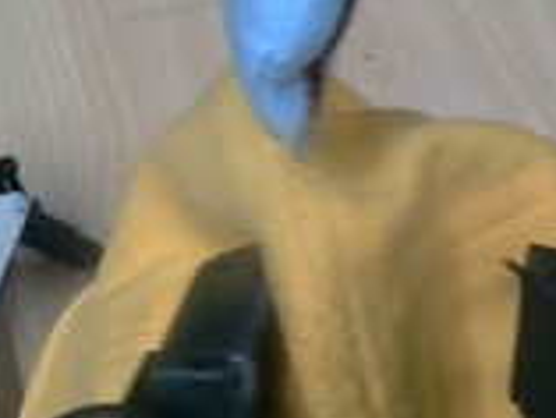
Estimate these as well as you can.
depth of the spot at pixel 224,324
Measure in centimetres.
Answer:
8.2 centimetres or so.
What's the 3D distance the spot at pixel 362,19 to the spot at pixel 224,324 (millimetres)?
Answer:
approx 426 millimetres
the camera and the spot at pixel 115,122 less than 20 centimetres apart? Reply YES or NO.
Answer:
NO
